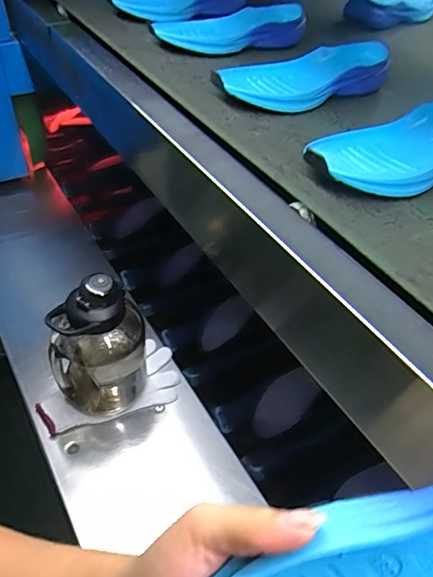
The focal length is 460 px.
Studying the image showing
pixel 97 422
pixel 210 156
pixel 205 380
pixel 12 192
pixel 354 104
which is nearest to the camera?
pixel 210 156

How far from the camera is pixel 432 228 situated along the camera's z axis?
41.3 centimetres

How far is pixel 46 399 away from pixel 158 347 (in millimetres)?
198

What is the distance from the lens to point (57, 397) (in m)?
0.696

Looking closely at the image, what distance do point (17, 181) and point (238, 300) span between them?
0.589 m

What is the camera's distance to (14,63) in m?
0.938

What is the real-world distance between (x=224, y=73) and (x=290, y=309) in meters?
0.394

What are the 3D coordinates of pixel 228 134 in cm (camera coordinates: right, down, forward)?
(1.3, -17.1, 51.2)

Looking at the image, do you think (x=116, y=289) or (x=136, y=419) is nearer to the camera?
(x=116, y=289)

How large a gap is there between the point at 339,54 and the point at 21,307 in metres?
0.665

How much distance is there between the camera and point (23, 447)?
149.0 centimetres

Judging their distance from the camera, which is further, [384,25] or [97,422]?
[384,25]

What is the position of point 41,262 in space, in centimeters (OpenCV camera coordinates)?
(-35.1, -5.2, 92.2)

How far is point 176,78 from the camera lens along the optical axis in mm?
610

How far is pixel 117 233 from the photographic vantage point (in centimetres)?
103.5

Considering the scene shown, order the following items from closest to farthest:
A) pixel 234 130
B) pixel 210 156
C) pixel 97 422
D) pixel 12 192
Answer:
pixel 210 156 < pixel 234 130 < pixel 97 422 < pixel 12 192

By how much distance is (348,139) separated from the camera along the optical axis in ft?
1.557

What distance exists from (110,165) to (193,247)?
33.1cm

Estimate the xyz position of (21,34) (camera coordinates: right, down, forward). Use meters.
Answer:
(-0.364, -0.473, 0.858)

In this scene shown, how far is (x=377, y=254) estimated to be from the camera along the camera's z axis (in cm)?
38.2

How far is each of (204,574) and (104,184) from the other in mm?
1066

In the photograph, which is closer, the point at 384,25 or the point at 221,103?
the point at 221,103

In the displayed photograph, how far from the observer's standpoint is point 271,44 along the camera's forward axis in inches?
27.42
